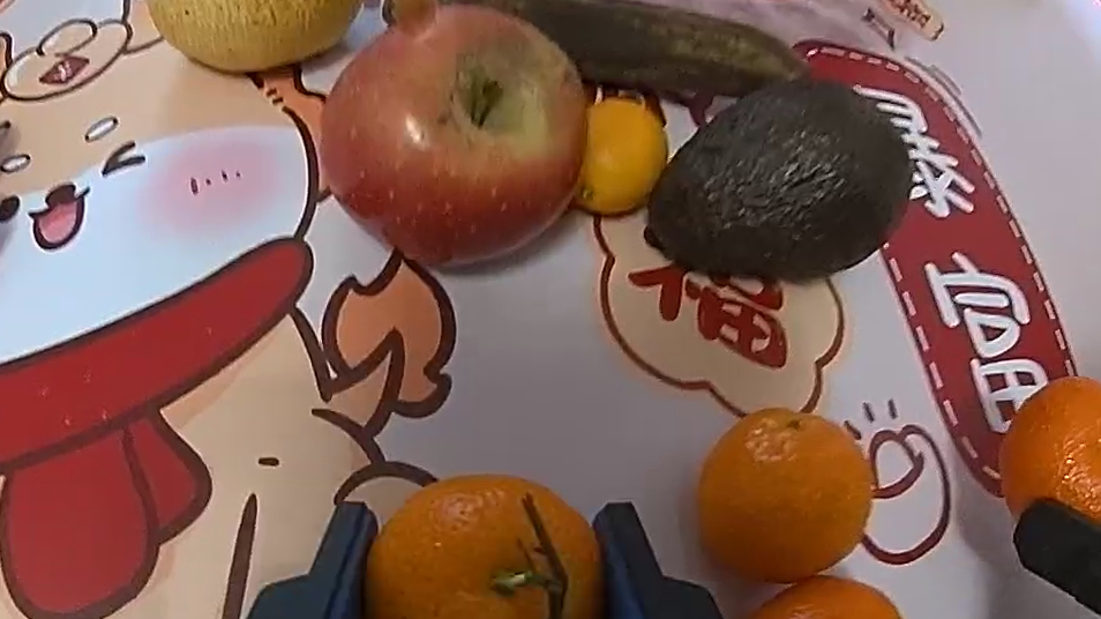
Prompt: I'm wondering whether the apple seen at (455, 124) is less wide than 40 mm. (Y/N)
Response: N

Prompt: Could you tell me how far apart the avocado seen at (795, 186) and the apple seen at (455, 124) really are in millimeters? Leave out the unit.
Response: 91

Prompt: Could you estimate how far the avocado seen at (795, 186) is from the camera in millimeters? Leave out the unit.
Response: 168

